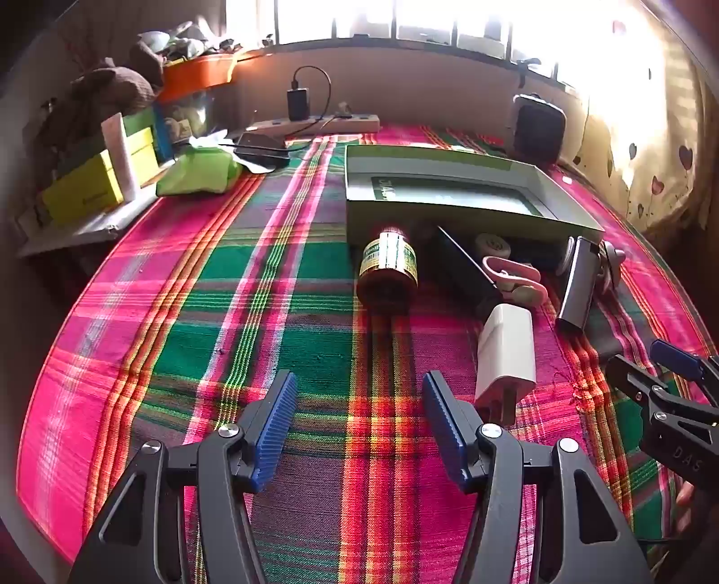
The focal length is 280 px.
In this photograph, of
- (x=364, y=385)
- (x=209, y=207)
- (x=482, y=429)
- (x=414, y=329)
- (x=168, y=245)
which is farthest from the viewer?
(x=209, y=207)

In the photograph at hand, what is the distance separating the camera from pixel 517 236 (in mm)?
186

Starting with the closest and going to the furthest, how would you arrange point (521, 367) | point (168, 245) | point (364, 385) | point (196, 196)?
point (521, 367), point (364, 385), point (168, 245), point (196, 196)

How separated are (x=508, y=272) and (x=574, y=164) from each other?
612mm

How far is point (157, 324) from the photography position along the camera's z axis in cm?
14.7

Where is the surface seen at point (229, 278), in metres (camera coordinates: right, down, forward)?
(-0.088, -0.018, 0.174)

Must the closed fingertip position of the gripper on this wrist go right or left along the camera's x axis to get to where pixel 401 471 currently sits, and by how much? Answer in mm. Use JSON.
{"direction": "right", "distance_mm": 18}

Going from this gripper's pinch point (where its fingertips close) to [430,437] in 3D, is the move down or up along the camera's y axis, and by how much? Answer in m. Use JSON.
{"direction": "down", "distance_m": 0.023}

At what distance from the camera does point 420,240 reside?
0.624ft

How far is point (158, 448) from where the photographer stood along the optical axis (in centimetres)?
5.9

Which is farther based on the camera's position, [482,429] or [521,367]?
[521,367]

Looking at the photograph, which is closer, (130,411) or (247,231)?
(130,411)

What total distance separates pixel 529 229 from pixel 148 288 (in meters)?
0.299

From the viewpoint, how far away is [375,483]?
95 millimetres

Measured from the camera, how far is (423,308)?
157 mm

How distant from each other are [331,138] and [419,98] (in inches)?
11.18

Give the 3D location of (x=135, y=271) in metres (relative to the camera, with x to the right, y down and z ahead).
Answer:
(-0.194, -0.030, 0.183)

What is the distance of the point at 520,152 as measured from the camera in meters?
0.384

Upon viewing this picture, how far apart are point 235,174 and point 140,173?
0.935ft

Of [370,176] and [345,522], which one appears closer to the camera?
[345,522]

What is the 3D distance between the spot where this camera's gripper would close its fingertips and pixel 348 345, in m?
0.018

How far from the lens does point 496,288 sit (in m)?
0.131

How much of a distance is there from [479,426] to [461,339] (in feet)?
0.238

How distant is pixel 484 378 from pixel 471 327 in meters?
0.045

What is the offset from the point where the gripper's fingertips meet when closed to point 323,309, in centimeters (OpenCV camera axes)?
(-2.0, -3.3, 2.6)

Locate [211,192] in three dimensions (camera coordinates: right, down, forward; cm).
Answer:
(-16.8, -12.8, 26.5)

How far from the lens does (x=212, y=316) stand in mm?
152
